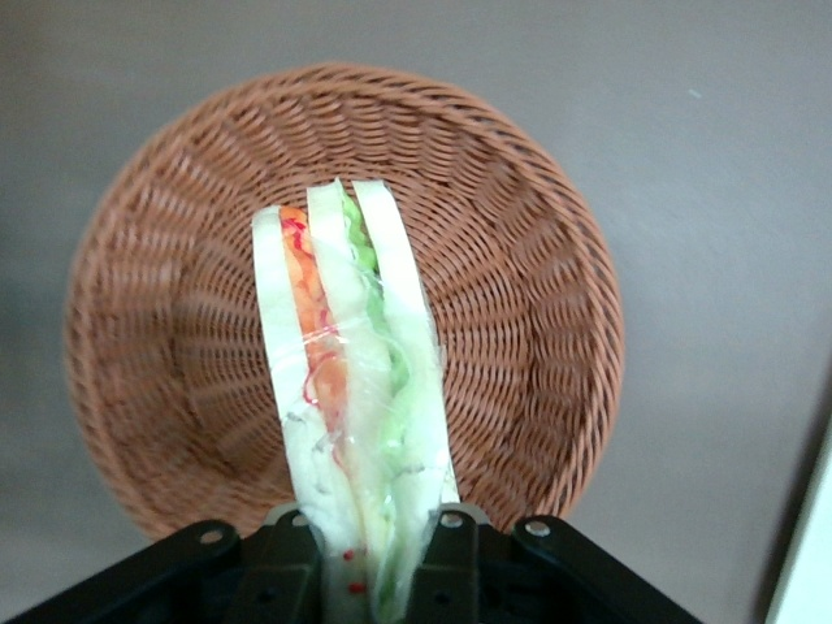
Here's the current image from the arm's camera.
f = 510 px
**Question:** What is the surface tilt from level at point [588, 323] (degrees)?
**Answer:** 68 deg

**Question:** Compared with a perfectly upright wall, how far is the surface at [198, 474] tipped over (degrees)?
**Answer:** 36 deg

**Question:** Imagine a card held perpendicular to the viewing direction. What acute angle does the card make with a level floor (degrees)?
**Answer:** 5 deg

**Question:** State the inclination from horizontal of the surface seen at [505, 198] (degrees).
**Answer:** 67 deg

